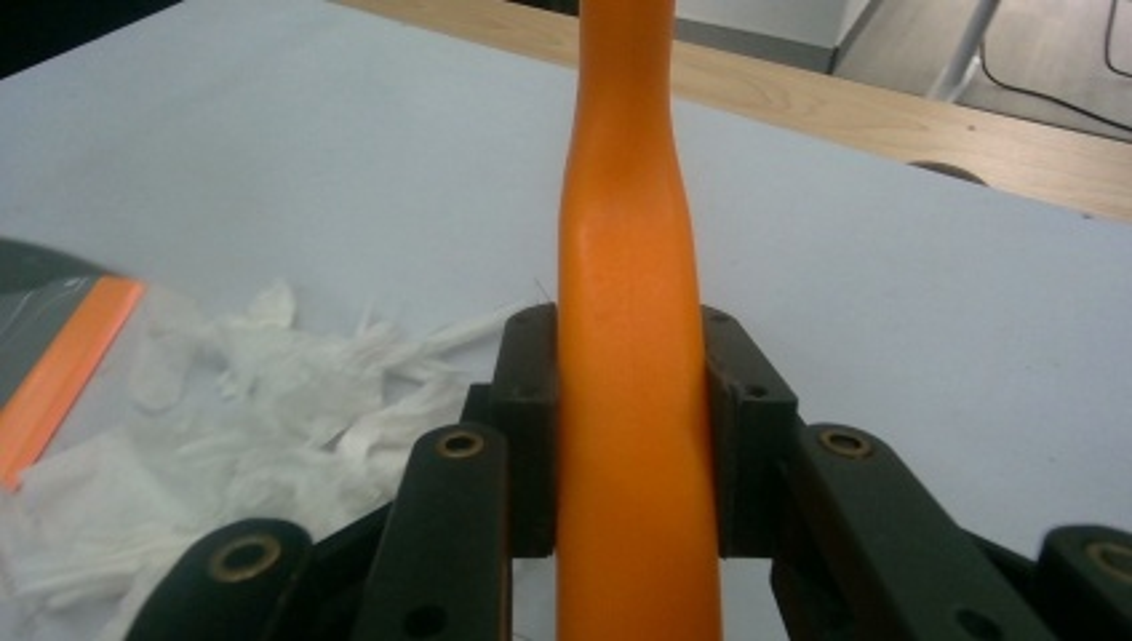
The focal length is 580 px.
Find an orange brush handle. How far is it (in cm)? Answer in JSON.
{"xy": [639, 567], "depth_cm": 7.5}
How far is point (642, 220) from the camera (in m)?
0.10
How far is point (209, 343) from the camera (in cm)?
21.3
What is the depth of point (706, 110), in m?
0.31
